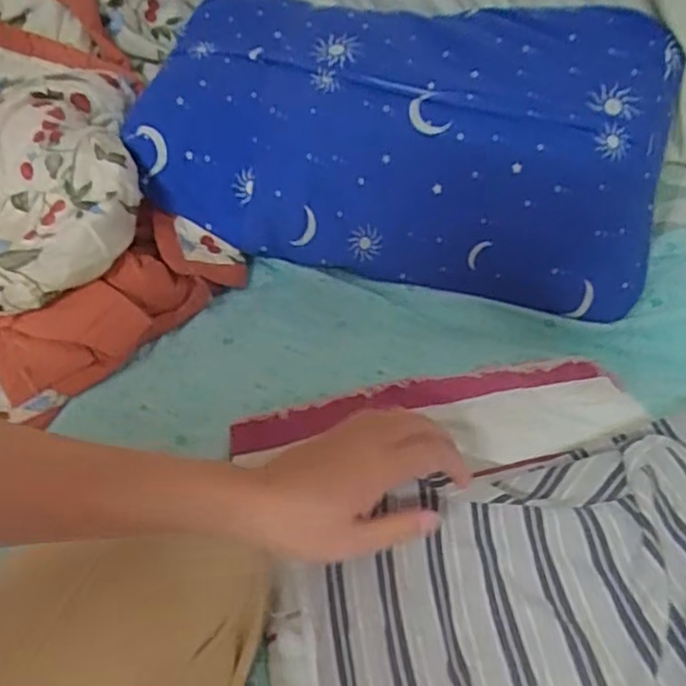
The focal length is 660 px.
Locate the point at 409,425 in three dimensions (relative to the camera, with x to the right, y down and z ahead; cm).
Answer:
(4.2, 5.2, 41.5)

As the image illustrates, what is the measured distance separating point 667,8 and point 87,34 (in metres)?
0.701

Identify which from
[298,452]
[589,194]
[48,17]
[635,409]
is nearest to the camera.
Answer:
[298,452]

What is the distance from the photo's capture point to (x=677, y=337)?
666 millimetres

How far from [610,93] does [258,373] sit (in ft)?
1.520

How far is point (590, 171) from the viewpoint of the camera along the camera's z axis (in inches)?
26.11

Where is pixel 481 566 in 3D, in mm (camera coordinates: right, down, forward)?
(91, 147, 430)

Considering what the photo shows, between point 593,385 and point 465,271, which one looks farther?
point 465,271

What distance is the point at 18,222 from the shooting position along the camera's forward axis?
0.656 metres

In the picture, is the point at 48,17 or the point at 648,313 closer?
the point at 648,313

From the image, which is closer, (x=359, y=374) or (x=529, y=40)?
(x=359, y=374)

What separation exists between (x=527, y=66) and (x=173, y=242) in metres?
0.428

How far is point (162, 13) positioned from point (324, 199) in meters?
0.419

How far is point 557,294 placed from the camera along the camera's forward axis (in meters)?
0.676

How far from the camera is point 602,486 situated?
45.7 cm

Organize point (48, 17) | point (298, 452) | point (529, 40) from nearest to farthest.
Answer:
point (298, 452)
point (529, 40)
point (48, 17)

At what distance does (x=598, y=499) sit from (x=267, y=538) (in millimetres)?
232

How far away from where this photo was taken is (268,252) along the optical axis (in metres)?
0.756

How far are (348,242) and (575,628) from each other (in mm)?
441

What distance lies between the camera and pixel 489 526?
44.4cm

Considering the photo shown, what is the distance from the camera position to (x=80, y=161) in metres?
0.664

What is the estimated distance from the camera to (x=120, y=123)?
76.6cm

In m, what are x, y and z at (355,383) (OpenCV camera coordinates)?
(0.011, 0.038, 0.611)
